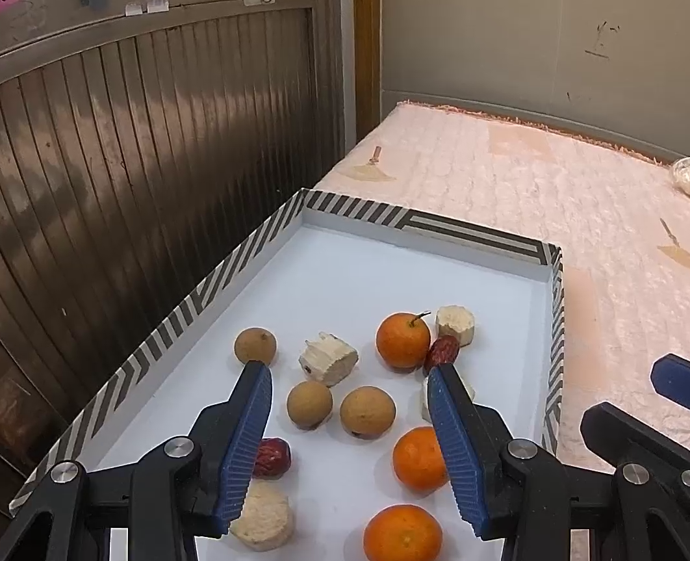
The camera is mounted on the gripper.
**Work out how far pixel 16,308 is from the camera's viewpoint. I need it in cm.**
~24.5 cm.

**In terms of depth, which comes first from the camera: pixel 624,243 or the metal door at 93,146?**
The metal door at 93,146.

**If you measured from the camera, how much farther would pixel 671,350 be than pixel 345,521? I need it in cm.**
~6.8 cm.

